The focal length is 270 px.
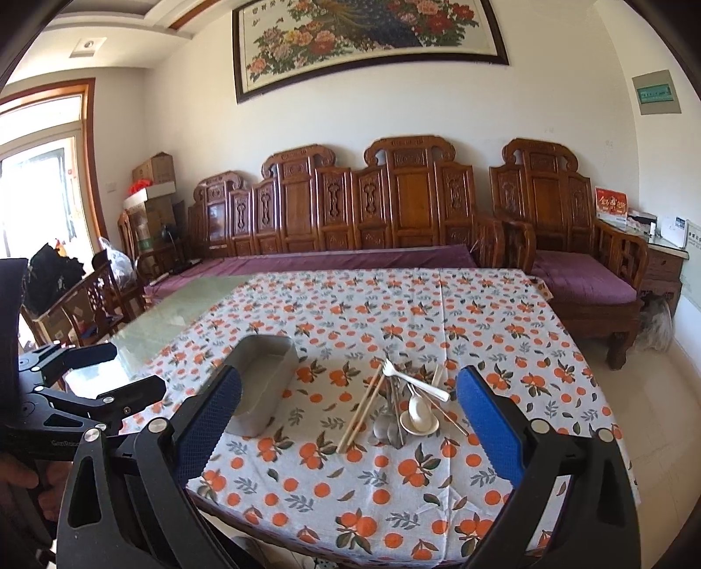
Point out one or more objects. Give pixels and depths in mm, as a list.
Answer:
- white ceramic soup spoon (419, 416): 341 mm

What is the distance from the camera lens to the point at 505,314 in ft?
1.855

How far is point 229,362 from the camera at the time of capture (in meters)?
0.474

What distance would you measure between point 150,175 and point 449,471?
256.7cm

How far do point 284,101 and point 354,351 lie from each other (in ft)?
5.597

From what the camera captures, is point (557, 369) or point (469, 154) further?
point (469, 154)

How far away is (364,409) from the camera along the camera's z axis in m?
0.395

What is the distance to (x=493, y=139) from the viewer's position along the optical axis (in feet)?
3.926

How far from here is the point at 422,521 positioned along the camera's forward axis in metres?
0.216

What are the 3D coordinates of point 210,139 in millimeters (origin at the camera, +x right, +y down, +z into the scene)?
(-1085, -1216, 1647)

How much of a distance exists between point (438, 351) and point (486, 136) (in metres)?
1.387

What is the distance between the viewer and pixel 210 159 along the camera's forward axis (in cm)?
172.0

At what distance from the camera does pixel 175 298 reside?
3.106 feet

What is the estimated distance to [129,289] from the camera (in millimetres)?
1511

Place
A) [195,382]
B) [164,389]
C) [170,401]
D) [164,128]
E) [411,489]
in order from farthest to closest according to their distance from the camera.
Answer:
[164,128] > [195,382] > [170,401] > [411,489] > [164,389]

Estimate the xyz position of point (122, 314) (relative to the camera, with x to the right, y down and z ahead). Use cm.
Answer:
(-131.8, 11.4, 116.1)

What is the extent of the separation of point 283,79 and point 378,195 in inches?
41.79

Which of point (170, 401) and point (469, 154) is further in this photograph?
point (469, 154)
